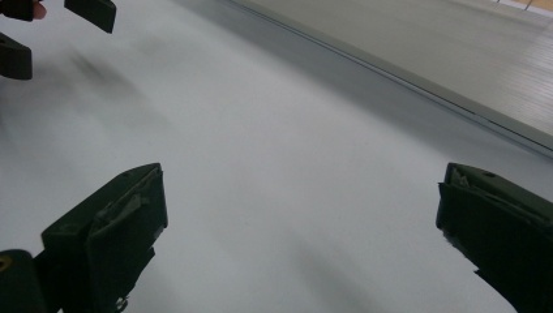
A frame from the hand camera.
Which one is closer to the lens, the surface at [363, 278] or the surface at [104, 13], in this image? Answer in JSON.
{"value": "surface at [363, 278]"}

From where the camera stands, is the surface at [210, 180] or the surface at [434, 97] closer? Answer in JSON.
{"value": "surface at [210, 180]"}

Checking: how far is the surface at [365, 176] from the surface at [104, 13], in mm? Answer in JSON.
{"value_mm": 237}

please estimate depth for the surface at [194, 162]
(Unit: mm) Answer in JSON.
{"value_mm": 206}

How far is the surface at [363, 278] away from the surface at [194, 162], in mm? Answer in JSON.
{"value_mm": 134}

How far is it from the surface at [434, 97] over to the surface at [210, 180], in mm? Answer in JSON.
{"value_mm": 187}

